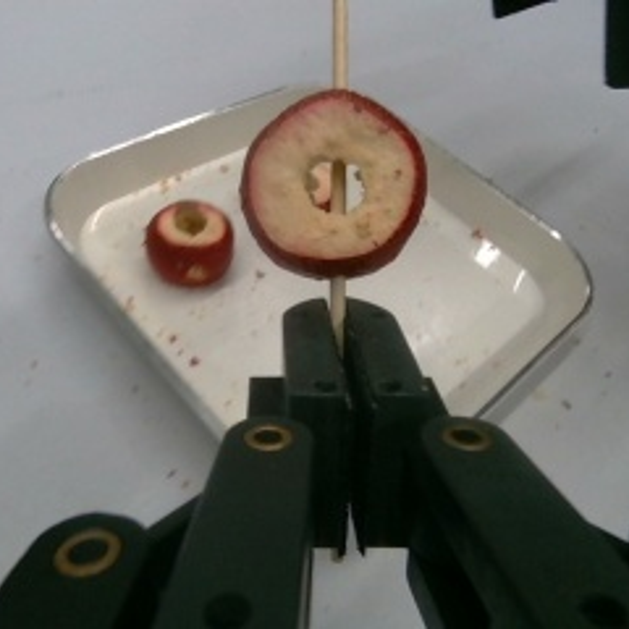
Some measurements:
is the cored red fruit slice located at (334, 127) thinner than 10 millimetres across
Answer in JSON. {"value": false}
